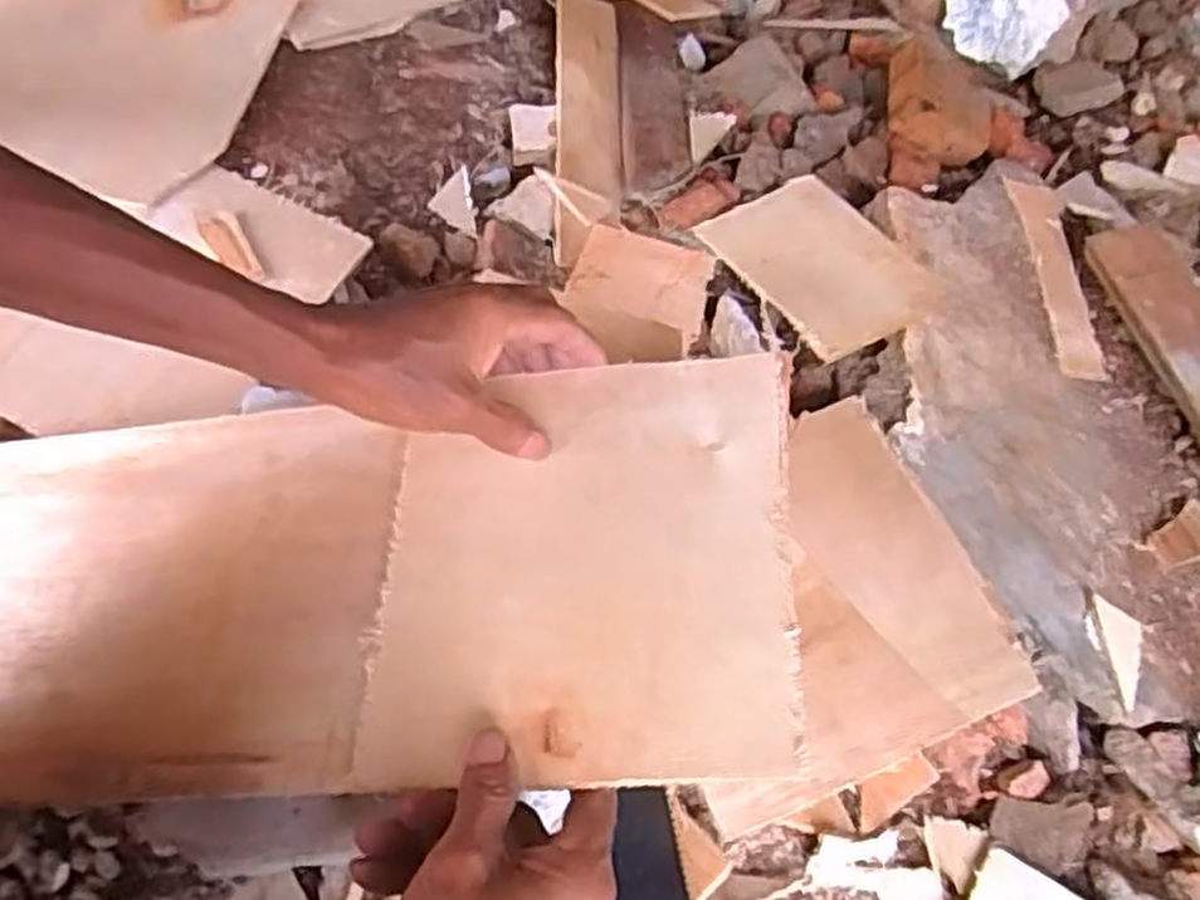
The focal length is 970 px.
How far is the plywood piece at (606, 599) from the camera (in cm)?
44.9
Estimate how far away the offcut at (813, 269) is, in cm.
72.6
